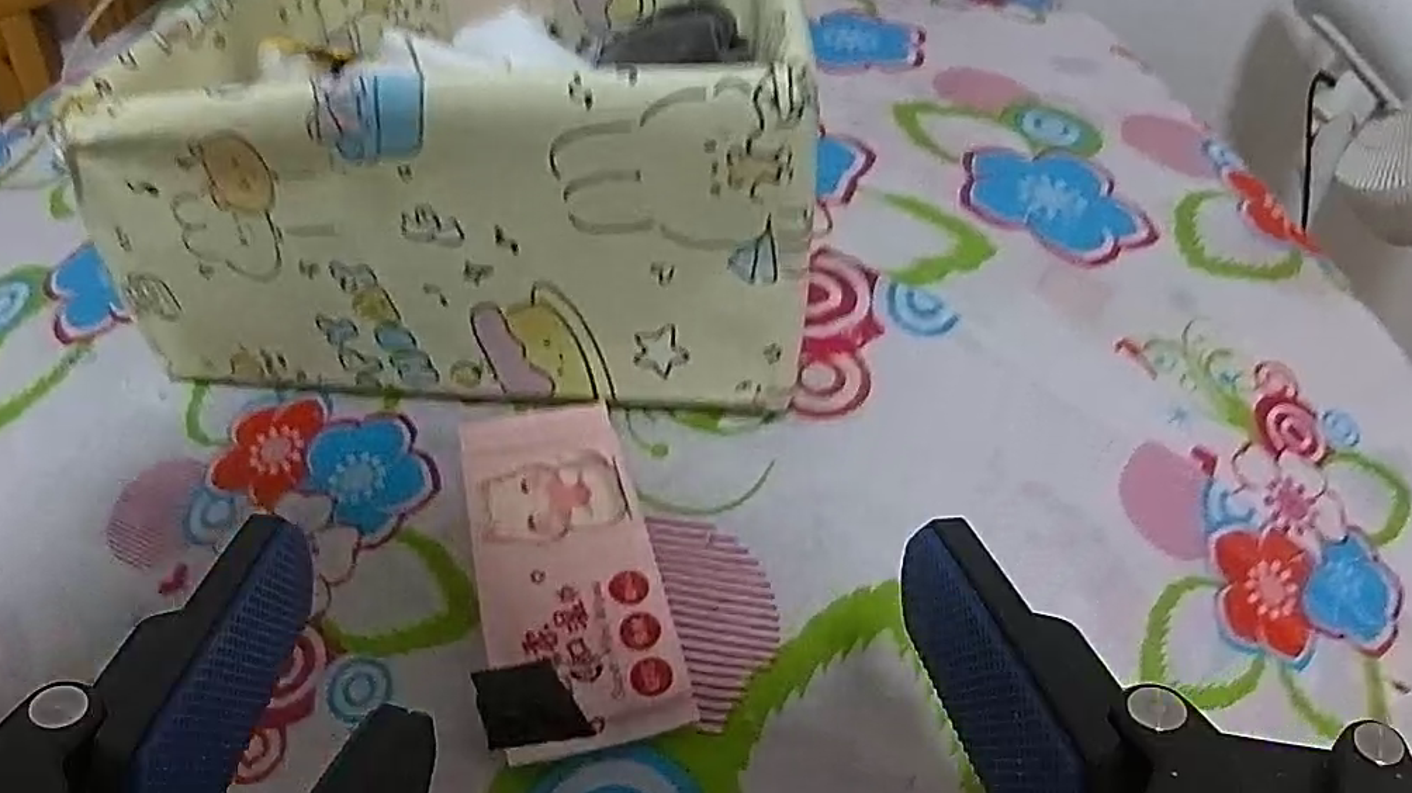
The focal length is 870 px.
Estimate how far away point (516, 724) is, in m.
0.159
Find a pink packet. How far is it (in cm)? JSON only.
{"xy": [571, 588], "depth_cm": 18.1}
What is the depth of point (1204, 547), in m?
0.176
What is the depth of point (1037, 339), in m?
0.244
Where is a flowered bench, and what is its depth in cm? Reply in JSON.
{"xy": [1104, 405], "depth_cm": 21.9}
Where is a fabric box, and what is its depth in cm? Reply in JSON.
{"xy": [454, 236], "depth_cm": 20.2}
